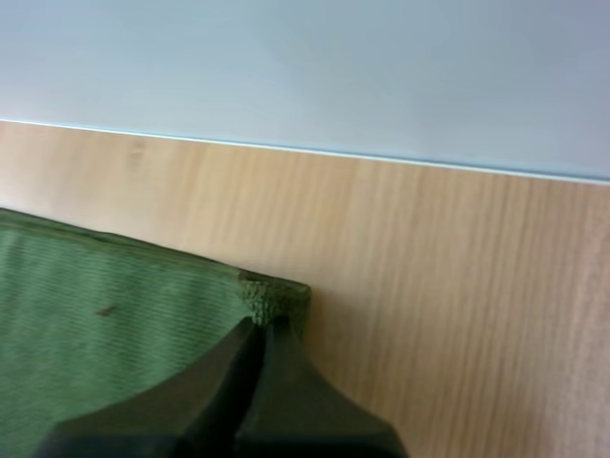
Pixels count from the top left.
Question: Is the spot at pixel (281,144) set back farther from the camera than the spot at pixel (588,301)?
Answer: Yes.

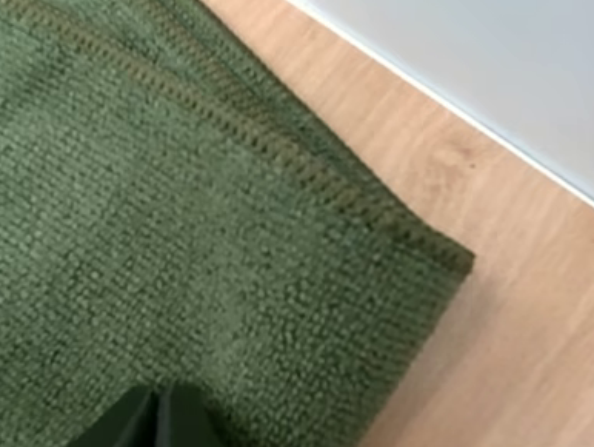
Question: Is the spot at pixel (219,30) set back farther from the camera than the spot at pixel (485,404)?
Answer: Yes.

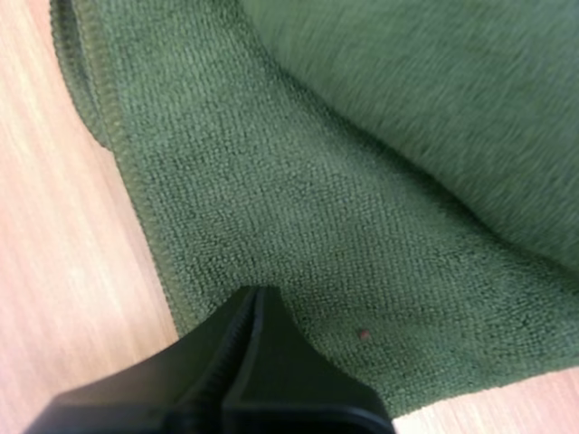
Question: Is the spot at pixel (556,289) set back farther from the camera than the spot at pixel (441,37)?
Answer: Yes.

